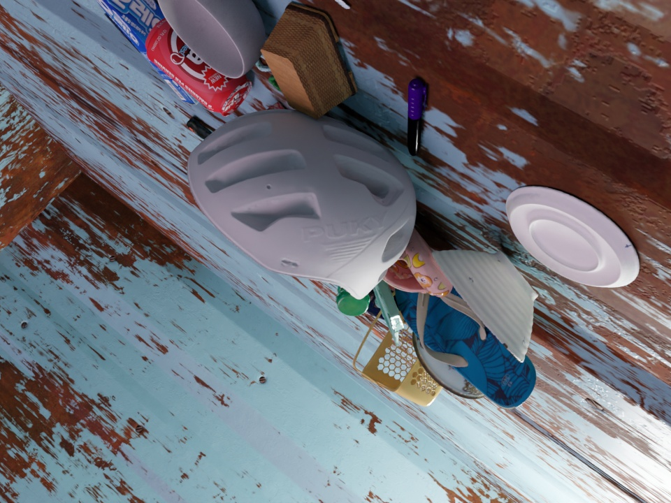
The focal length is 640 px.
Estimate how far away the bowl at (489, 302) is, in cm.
80.8
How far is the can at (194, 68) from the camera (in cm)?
90.1
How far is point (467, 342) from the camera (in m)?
0.904
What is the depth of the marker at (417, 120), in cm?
69.3
